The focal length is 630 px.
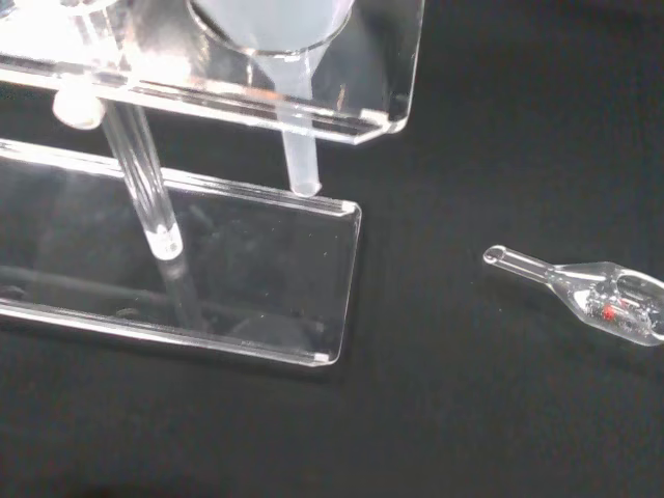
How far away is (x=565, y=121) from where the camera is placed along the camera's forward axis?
40.8 centimetres

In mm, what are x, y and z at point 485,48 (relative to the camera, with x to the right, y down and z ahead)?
(101, -136, 429)

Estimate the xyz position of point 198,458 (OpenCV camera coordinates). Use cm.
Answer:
(-6.4, 9.8, 29.9)

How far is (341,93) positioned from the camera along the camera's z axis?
0.17 metres

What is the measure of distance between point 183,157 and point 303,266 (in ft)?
0.32

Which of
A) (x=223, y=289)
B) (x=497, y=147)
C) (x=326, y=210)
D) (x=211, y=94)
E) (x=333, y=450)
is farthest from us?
(x=497, y=147)

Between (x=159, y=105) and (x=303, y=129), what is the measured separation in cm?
3.9

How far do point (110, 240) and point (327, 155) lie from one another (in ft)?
0.43

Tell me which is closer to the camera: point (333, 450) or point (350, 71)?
point (350, 71)

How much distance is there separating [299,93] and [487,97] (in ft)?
0.90

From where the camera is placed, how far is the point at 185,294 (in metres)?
0.33

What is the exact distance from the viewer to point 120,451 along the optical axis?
0.30m

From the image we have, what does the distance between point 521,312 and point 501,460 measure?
0.261ft

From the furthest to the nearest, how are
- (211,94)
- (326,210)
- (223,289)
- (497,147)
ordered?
(497,147), (326,210), (223,289), (211,94)

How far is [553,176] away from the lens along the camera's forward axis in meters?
0.39

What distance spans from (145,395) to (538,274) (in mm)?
216

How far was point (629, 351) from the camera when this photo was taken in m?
0.34

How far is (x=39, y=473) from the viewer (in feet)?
0.95

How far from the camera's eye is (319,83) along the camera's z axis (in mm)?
167

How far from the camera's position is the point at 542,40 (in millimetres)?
437

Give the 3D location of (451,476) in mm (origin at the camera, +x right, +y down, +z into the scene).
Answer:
(56, 109, 307)

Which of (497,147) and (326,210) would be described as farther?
(497,147)
